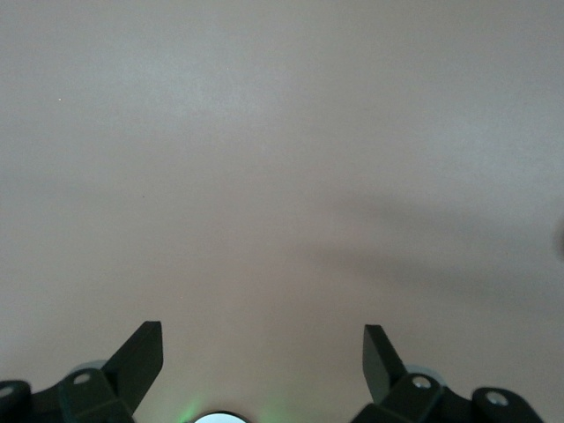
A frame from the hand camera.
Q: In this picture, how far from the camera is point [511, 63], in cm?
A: About 52.0 cm.
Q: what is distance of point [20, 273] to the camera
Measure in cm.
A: About 63.2 cm.
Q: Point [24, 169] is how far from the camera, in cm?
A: About 59.0 cm.
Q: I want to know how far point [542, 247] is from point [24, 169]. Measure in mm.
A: About 904 mm.
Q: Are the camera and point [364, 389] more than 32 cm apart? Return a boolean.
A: True
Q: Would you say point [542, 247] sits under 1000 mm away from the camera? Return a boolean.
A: True
